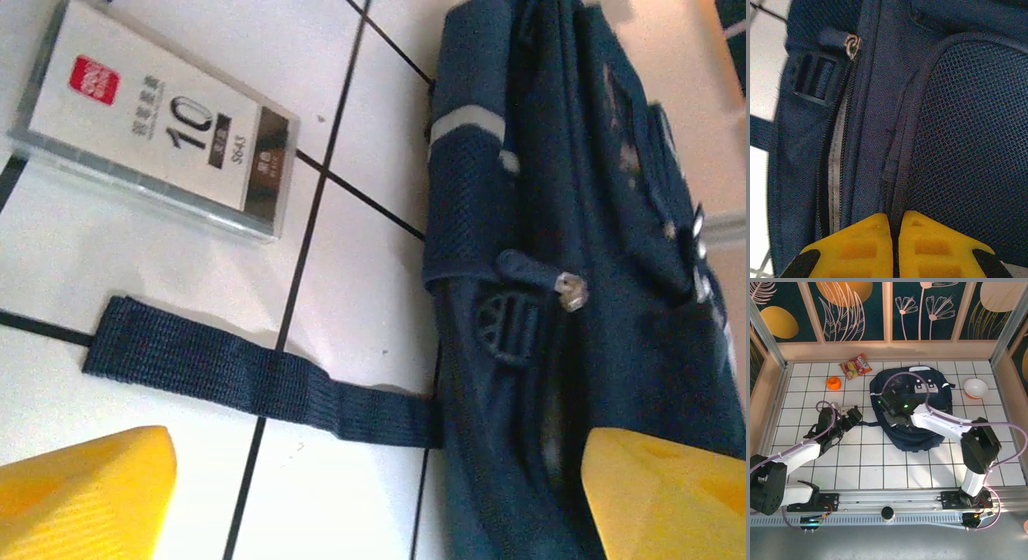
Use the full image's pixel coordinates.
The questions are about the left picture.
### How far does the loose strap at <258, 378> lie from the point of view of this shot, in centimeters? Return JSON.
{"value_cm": 17.0}

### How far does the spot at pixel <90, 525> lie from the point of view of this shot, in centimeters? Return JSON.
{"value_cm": 6.7}

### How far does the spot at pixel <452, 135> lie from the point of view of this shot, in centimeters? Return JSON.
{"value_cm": 22.0}

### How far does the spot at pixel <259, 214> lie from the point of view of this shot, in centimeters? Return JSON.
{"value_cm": 17.2}

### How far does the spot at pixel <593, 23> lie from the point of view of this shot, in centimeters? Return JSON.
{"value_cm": 27.5}

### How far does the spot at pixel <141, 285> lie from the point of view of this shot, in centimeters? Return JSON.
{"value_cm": 14.9}

